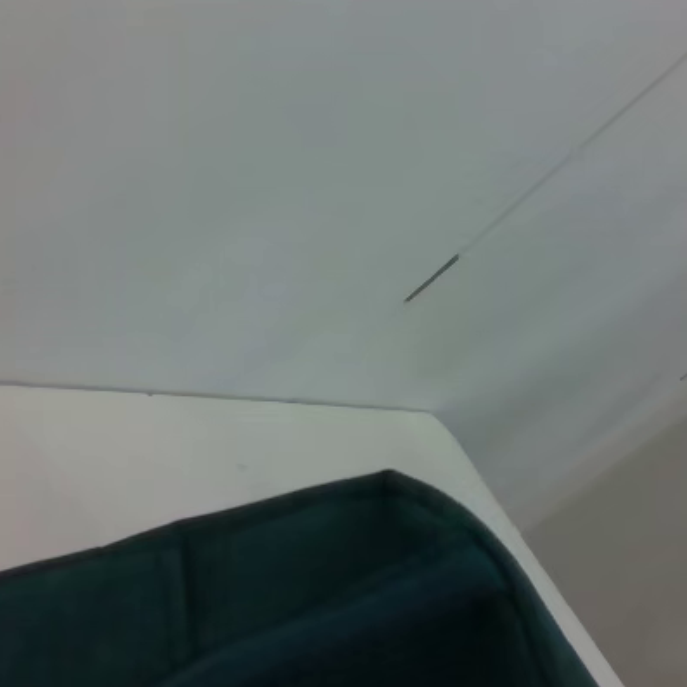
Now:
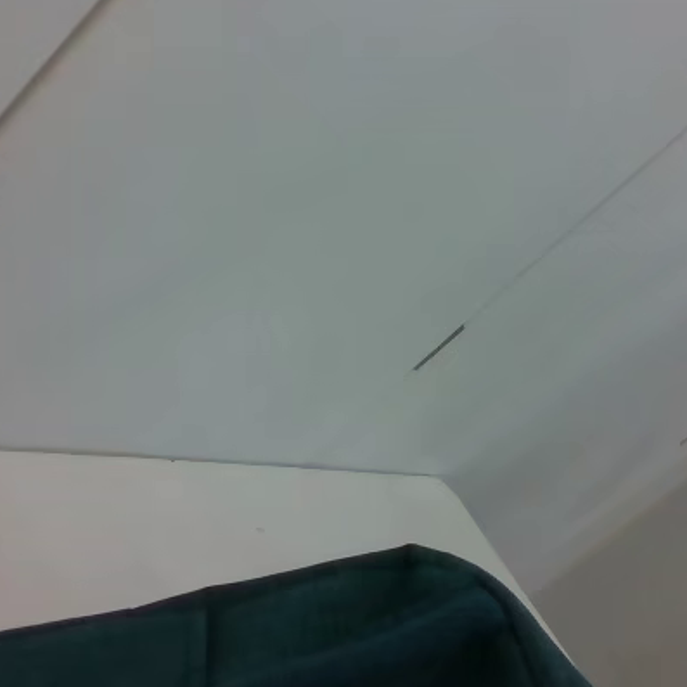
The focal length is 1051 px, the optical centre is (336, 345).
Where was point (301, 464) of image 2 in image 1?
[287, 399]
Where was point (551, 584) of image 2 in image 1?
[546, 518]
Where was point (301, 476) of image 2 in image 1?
[287, 411]
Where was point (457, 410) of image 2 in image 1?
[450, 345]
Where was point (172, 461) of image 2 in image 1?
[150, 394]
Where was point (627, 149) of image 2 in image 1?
[631, 69]
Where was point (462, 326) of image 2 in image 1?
[455, 257]
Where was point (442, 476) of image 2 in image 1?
[434, 411]
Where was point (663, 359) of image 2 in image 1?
[664, 292]
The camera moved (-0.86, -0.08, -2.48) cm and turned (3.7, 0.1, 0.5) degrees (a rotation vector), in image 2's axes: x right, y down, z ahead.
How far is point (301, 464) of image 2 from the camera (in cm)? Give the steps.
Match in image 1: (287, 399)
Lens distortion: small
Corrected for the turn = (287, 399) rotated by (-3.7, -0.1, -0.5) degrees = (286, 468)
Disparity in x = 286 - 301 = -15 px
Pixels from centre = 286 - 336 = -50 px
Depth = (focal length * move right - pixels from centre * move ahead) / disparity = (1051 * (-0.86) - (-50) * (-2.48)) / (-15) = (-903.86 - 124) / (-15) = -1027.86 / (-15) = 68.5 cm
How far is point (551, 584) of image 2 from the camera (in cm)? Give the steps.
Match in image 1: (546, 518)
Lens distortion: small
Corrected for the turn = (546, 518) rotated by (-3.7, -0.1, -0.5) degrees = (549, 587)
Disparity in y = 587 - 584 = 3 px, too small to triangulate
Depth ≈ 173.4 cm
